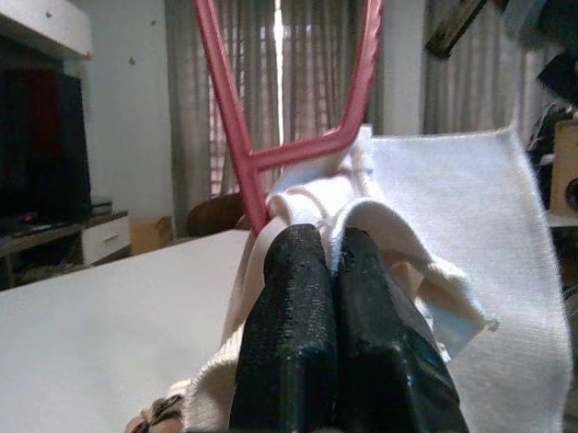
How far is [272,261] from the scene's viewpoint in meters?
0.077

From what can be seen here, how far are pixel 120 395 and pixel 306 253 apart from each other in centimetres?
37.0

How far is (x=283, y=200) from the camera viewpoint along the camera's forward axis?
111 millimetres

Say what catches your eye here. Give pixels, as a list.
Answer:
- white garment (473, 226)

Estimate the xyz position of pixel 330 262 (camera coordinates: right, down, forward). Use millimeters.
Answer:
(9, 9, 76)

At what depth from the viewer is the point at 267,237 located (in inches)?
3.94

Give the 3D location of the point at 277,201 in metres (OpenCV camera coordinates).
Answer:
(-0.004, -0.005, 0.118)

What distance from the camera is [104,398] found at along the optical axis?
0.357 meters

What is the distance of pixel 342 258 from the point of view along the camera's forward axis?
0.076m

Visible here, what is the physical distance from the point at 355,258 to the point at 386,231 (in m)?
0.028

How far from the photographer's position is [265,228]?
106 millimetres

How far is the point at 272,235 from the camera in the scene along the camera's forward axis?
0.099 meters

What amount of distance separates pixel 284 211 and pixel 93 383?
381mm

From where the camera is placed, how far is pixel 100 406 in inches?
13.60
